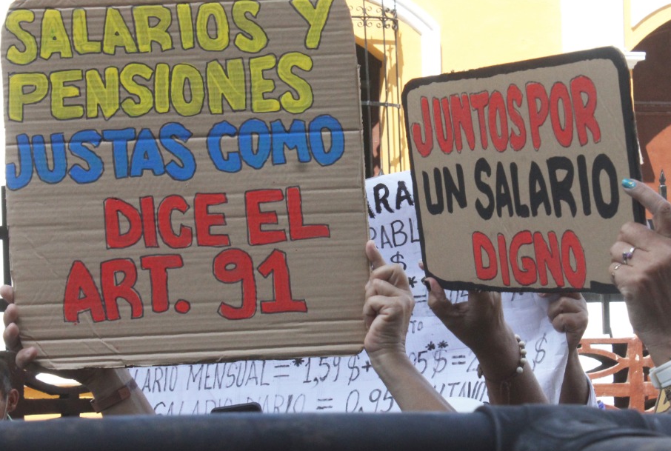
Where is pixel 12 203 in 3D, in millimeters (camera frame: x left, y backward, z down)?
(683, -1960, -47)

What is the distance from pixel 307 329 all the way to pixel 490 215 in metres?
0.47

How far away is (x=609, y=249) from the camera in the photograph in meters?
1.76

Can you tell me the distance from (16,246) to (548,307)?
1.29 m

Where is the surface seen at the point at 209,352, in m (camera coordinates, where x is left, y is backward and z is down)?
(0.26, -1.92, 0.26)

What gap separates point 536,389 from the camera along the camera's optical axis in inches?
79.0

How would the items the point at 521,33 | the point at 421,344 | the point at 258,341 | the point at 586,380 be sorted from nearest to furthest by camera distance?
1. the point at 258,341
2. the point at 586,380
3. the point at 421,344
4. the point at 521,33

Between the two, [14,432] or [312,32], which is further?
[312,32]

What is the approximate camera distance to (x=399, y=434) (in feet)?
1.97

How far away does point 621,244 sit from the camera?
1.60 metres

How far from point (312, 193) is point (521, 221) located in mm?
440

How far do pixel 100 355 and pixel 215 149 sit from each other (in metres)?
0.49

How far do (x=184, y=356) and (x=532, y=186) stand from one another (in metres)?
0.80

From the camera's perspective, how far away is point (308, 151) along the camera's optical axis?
1959 millimetres

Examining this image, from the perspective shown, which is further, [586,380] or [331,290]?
[586,380]

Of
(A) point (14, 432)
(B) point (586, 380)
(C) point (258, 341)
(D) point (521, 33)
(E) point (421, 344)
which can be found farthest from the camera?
(D) point (521, 33)

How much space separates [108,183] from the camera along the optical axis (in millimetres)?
1954

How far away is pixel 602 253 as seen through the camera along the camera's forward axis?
1.78 m

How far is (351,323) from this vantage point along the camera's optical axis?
1.91m

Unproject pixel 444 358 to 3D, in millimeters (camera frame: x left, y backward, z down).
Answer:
(-332, -2847, 405)

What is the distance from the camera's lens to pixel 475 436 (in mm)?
612

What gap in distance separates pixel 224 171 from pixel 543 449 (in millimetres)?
1424

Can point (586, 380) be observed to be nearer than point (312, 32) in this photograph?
No
